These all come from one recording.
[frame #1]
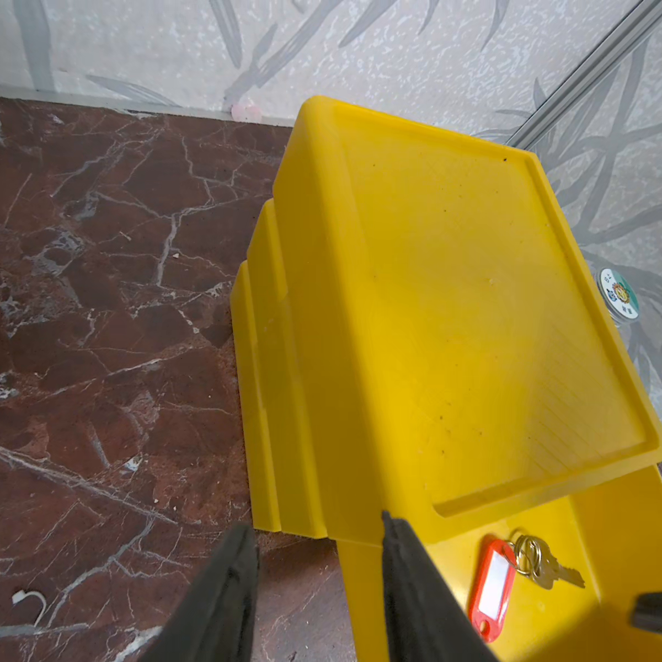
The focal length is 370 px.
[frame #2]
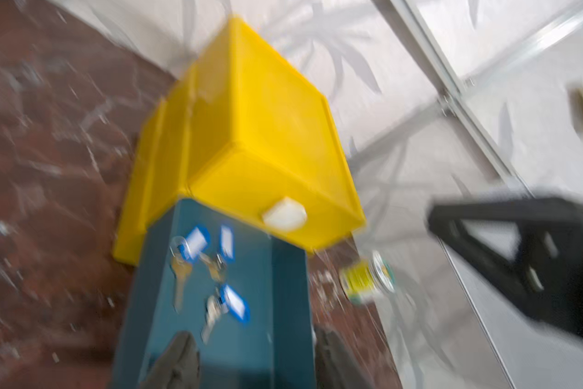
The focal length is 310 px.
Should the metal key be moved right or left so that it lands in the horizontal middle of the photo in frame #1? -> left
